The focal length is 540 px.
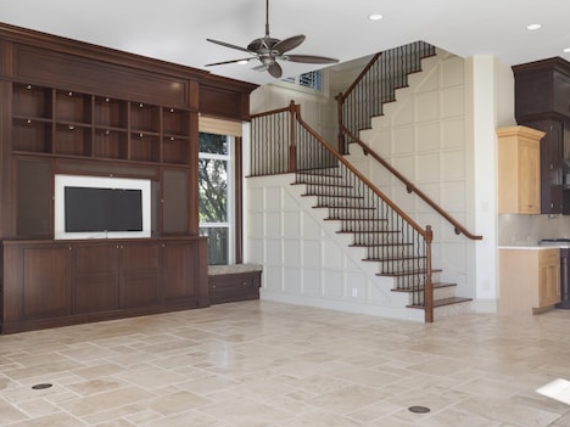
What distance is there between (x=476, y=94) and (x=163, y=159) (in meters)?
4.40

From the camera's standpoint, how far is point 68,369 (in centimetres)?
454

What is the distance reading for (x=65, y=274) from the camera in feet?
21.1

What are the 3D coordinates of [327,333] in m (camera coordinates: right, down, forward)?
(0.46, 1.30, 5.84)

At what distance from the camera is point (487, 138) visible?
23.6 feet

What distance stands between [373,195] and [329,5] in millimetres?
3709

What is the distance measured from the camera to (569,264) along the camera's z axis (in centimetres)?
717

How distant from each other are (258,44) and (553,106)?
4583 mm

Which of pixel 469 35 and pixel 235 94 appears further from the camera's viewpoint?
pixel 235 94

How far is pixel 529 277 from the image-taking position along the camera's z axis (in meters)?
6.78

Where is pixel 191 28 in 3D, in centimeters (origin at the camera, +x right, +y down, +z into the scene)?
(-105, -210, 628)

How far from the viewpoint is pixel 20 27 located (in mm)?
6200

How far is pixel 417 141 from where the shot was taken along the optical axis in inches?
316

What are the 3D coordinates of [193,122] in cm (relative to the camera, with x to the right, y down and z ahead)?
(-130, -129, 782)

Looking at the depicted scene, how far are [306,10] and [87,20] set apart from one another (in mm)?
2357

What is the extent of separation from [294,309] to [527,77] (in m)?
4.67

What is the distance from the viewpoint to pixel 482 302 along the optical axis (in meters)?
7.11

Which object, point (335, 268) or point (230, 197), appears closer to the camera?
point (335, 268)

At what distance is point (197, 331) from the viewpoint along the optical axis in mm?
6065

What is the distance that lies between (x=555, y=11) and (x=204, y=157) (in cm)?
527

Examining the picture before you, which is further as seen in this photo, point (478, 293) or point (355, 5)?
point (478, 293)

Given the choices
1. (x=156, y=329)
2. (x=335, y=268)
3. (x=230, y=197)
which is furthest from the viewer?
(x=230, y=197)

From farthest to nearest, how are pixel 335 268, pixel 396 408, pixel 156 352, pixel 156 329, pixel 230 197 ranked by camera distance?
pixel 230 197 > pixel 335 268 > pixel 156 329 > pixel 156 352 > pixel 396 408
